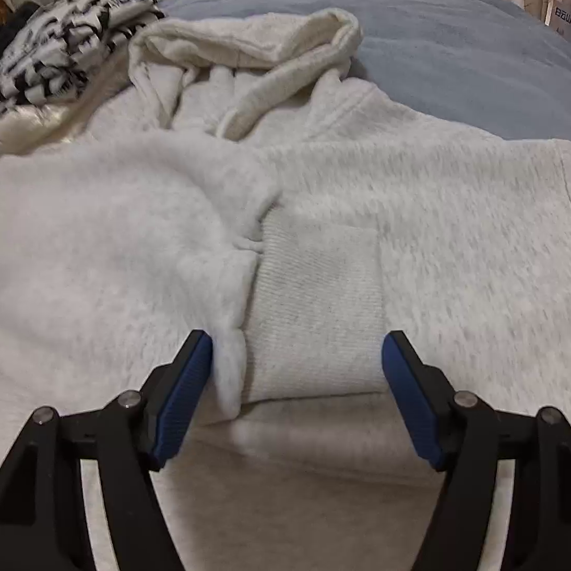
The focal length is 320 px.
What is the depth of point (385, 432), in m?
0.113
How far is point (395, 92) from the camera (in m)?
0.258
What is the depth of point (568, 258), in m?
0.138
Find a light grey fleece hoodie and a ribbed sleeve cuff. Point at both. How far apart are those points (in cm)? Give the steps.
Light grey fleece hoodie: pixel (454, 216), depth: about 16.7 cm
Ribbed sleeve cuff: pixel (318, 305), depth: about 12.6 cm
Offset across the image: about 9.1 cm
Depth offset = 16.7 - 12.6 = 4.1 cm
Total distance = sqrt(offset across the image^2 + depth offset^2) = sqrt(9.1^2 + 4.1^2) = 10.0 cm
